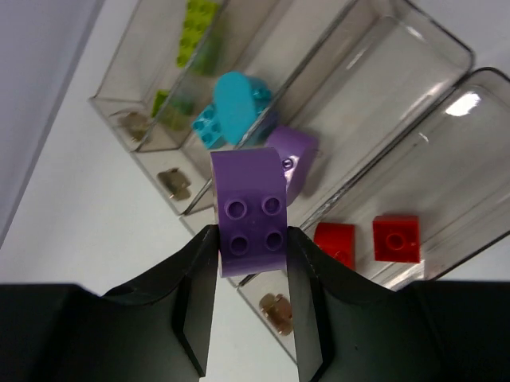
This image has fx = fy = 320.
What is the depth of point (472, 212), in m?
0.224
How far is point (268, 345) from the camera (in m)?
0.334
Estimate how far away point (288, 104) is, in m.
0.261
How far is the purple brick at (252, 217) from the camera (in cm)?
14.7
